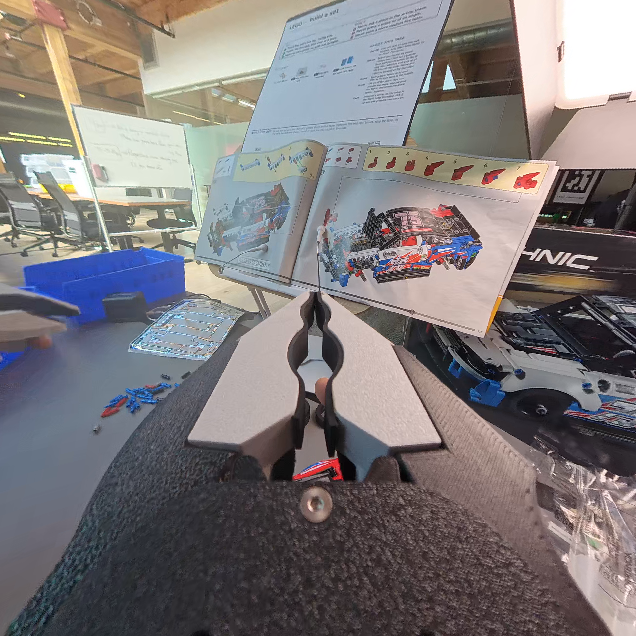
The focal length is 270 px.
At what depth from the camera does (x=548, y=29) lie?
0.21 metres

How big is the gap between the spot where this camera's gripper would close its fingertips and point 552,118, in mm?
352

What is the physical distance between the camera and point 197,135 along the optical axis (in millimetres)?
4708

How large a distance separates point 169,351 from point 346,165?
0.44m

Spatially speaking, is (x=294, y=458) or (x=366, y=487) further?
(x=294, y=458)

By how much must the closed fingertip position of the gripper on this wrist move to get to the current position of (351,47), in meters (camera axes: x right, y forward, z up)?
(0.049, 0.233, 0.376)

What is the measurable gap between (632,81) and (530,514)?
1.319 ft

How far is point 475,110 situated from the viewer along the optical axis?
9.277ft

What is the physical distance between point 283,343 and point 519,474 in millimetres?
72

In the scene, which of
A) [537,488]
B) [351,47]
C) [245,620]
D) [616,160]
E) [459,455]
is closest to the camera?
[245,620]

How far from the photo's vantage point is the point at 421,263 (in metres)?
0.31

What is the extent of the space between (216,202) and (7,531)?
471 mm

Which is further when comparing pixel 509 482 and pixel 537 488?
pixel 537 488

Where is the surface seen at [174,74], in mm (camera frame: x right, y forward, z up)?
(-2385, 4421, 4037)

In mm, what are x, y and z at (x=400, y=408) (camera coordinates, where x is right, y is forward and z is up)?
(22, 72, -25)

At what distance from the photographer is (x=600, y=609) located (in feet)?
0.62

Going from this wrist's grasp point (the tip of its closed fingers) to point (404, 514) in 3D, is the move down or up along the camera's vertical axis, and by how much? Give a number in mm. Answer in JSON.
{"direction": "down", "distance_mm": 50}

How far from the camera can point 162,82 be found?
461.5cm

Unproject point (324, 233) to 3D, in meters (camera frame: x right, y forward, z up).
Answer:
(0.009, 0.355, 0.113)

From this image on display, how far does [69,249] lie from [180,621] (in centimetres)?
535.6

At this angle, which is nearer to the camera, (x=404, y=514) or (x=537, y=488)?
(x=404, y=514)

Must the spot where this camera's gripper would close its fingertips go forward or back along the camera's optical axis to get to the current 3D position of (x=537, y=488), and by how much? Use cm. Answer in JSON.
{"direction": "forward", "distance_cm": 12.8}

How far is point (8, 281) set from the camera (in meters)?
2.74

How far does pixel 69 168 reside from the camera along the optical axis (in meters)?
3.51

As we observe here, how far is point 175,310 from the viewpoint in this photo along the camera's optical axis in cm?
61.1

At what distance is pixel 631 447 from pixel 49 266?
3.591ft

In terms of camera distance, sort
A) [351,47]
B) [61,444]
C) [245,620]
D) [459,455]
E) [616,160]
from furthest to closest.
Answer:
[351,47] → [61,444] → [616,160] → [459,455] → [245,620]
